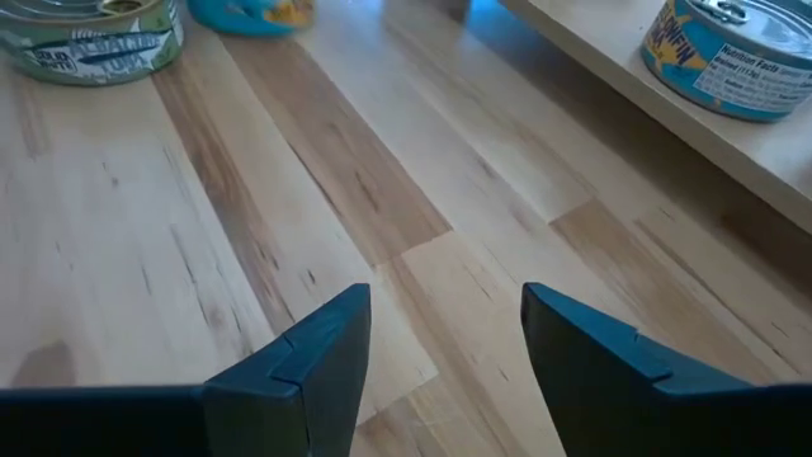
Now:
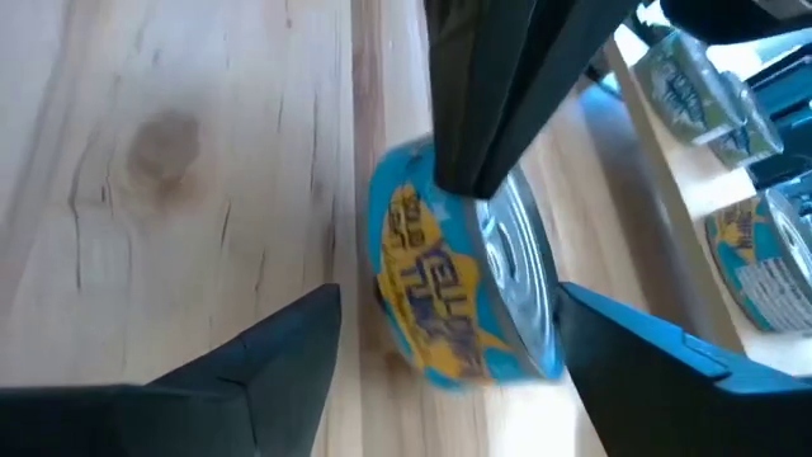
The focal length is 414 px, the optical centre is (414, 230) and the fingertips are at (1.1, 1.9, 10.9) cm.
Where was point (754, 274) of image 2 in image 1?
[715, 77]
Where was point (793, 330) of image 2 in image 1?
[799, 101]
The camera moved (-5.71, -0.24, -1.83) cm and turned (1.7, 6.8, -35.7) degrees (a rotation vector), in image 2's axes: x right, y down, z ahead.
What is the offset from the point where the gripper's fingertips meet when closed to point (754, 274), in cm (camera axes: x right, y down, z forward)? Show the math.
Match in image 1: (715, 77)
Lens distortion: small
Corrected for the turn = (715, 77) rotated by (-1.7, -6.8, 35.7) degrees = (672, 274)
Parallax in x = 672 - 754 = -82 px
Pixels from centre = 672 - 414 = 258 px
Depth = (focal length * move right - pixels from centre * move ahead) / parallax = (414 * (-5.71) - 258 * (-1.83)) / (-82) = (-2363.94 - (-472.14)) / (-82) = -1891.8 / (-82) = 23.1 cm
Right of the camera ~ 19.3 cm
Down from the camera ~ 2.5 cm
From the fingertips = (right, down, depth) - fingertips = (19.3, 2.5, 23.1) - (1.1, 1.9, 10.9) = (18.2, 0.6, 12.2) cm
Would closing now pinch that exact spot? no
